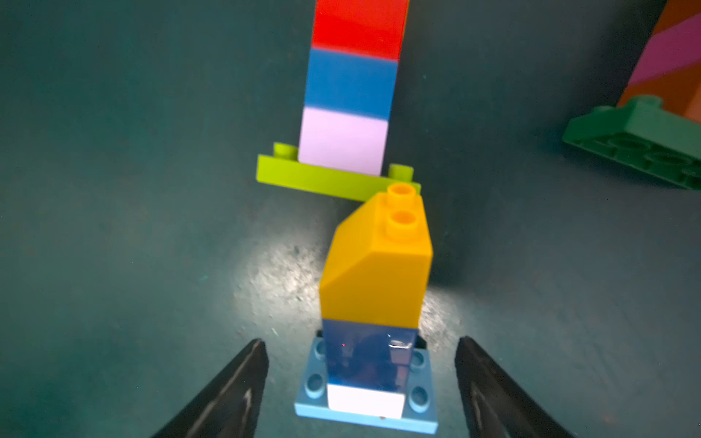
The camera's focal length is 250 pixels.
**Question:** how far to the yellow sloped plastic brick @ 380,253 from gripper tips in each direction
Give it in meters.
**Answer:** right 0.006 m, up 0.050 m and back 0.008 m

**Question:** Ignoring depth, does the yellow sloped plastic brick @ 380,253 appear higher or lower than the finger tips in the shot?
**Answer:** higher

